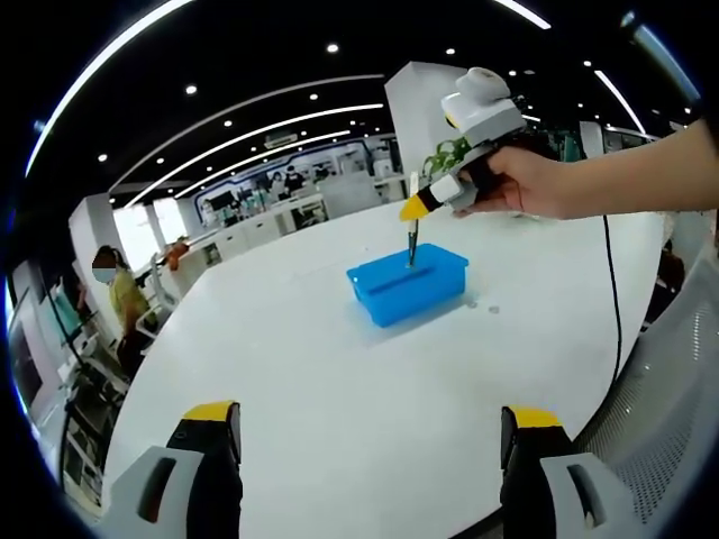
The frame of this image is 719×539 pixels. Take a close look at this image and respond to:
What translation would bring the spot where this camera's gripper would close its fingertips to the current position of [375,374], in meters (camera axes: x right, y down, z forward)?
(0.000, 0.037, 0.147)

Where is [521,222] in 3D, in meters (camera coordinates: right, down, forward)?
(0.445, -0.206, 0.588)

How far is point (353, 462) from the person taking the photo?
0.173 metres

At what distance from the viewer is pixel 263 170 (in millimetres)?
4177

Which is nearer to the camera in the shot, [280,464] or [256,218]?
[280,464]

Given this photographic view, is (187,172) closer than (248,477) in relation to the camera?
No

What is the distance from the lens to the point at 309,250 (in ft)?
2.413

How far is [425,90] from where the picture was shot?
2.166 m

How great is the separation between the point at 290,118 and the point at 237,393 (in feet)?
16.563

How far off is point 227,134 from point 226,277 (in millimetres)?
4373

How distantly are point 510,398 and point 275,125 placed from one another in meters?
5.096

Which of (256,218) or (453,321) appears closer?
(453,321)

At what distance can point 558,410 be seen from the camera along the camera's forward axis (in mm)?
154

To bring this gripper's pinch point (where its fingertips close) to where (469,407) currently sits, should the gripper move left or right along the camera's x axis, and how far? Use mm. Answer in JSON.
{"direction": "right", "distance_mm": 89}

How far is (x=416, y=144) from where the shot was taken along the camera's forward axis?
287.8 centimetres

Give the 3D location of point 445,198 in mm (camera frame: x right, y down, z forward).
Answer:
(70, -91, 210)

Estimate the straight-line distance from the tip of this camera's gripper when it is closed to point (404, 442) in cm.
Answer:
10.5

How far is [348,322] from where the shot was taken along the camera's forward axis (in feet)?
1.181

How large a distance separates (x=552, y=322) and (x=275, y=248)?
0.923m

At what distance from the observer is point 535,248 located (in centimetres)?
43.3

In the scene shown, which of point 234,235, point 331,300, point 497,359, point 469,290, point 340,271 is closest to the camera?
point 497,359

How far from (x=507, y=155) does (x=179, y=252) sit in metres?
3.261

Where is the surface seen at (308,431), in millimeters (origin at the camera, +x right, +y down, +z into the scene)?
(-67, 145, 208)

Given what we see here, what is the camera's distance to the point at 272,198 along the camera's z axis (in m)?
4.441

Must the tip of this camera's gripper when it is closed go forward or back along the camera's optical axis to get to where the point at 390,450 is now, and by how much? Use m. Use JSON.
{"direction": "forward", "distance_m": 0.062}

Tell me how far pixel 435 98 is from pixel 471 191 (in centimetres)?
311.8

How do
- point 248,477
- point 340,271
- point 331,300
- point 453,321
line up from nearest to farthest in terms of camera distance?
1. point 248,477
2. point 453,321
3. point 331,300
4. point 340,271
